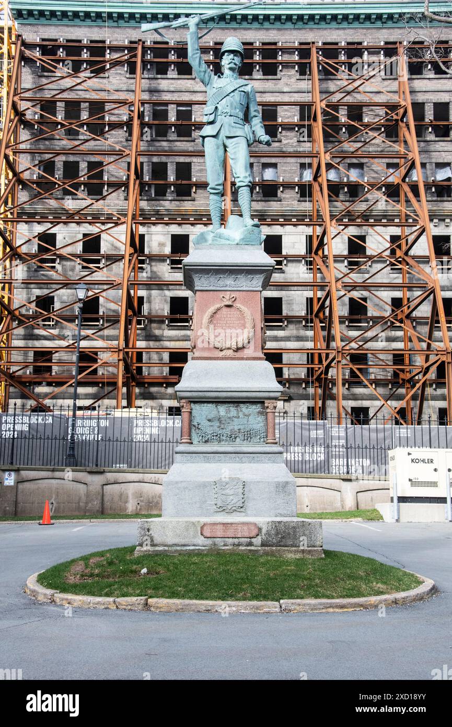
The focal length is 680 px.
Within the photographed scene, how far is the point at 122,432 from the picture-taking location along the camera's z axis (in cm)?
2466

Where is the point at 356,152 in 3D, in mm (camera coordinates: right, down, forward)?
(7734, -12482, 40344)

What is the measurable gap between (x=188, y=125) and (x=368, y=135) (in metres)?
11.5

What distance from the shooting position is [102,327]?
3969 centimetres

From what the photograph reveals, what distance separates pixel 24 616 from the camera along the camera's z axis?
7074mm

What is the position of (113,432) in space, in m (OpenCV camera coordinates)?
(-4.09, 2.51, 24.70)

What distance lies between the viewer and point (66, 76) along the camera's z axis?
37.9 metres

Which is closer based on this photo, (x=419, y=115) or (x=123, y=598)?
(x=123, y=598)

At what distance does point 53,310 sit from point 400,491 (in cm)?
2491

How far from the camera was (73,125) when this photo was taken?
3931 centimetres

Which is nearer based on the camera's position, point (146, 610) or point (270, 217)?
point (146, 610)

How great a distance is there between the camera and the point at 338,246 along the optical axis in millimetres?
42719

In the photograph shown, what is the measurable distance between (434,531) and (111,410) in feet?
55.6

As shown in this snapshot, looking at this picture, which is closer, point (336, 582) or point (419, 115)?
point (336, 582)

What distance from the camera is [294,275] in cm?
4156

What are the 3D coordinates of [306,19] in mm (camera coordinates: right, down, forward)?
(5166, -22090, 43750)

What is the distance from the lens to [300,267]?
41688 mm

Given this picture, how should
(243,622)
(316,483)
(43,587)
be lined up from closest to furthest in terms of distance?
(243,622) < (43,587) < (316,483)

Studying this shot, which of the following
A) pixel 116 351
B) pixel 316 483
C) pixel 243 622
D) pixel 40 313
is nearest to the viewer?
pixel 243 622

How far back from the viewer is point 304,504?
23.2 meters

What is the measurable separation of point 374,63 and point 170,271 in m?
18.5

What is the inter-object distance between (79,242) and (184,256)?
6.49 meters
